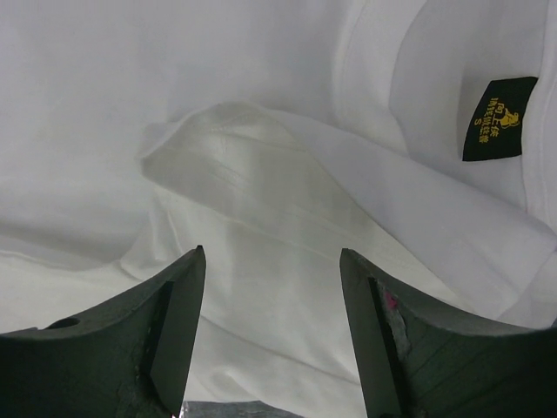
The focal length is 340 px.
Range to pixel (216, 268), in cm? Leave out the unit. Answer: 18.2
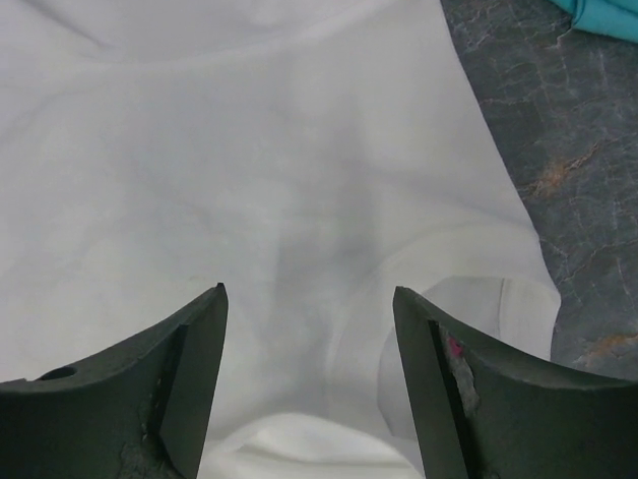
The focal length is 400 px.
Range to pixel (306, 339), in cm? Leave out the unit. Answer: 21.4
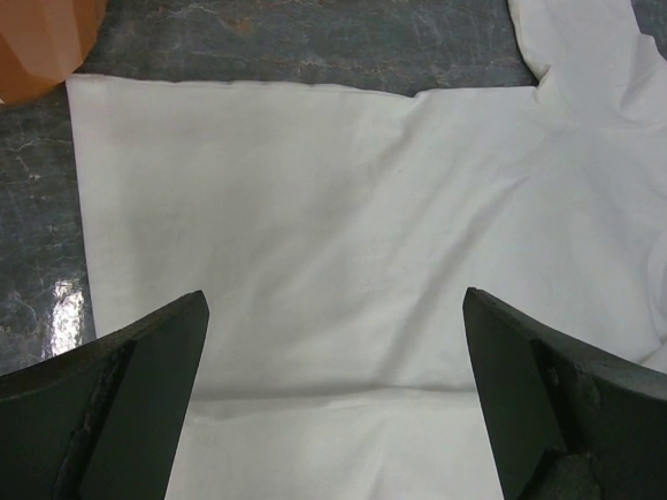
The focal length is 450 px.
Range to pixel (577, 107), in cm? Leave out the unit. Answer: 44.6
